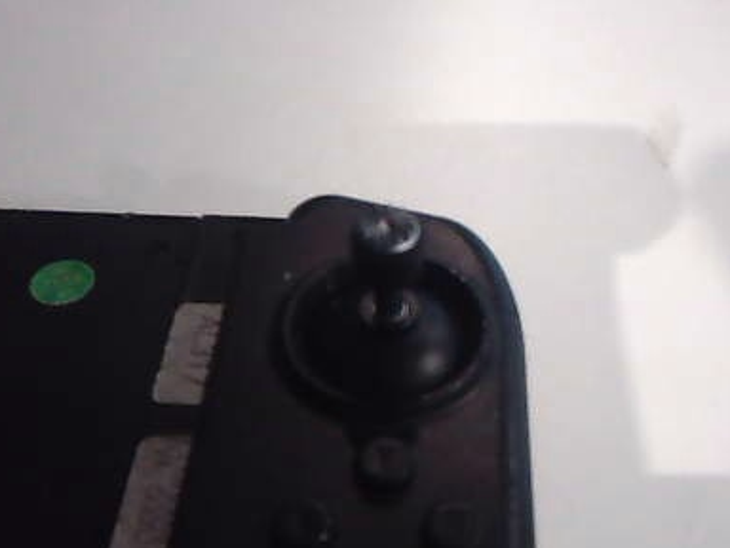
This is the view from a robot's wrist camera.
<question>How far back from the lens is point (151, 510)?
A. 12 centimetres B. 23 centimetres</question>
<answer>A. 12 centimetres</answer>
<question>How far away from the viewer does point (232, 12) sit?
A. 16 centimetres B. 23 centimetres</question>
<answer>B. 23 centimetres</answer>
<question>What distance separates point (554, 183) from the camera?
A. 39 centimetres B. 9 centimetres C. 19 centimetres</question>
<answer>C. 19 centimetres</answer>
